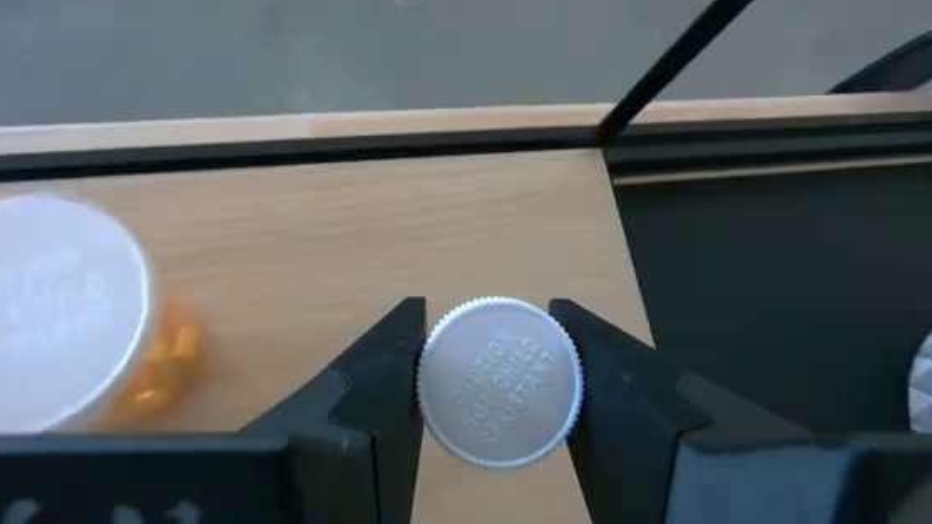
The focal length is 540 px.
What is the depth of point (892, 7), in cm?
155.2
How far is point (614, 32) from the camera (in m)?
1.420
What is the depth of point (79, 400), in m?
0.092
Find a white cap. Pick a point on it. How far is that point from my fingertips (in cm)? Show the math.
Where the fingertips would meet: at (490, 321), depth ≈ 11.0 cm
White cap: at (499, 375), depth ≈ 8.0 cm
Ahead = object depth - fingertip depth = 8.0 - 11.0 = -3.0 cm
Right of the fingertips ≈ -0.1 cm
Down from the fingertips ≈ 0.3 cm
Total distance = sqrt(ahead^2 + right^2 + down^2) = sqrt((-3.0)^2 + (-0.1)^2 + 0.3^2) = 3.0 cm
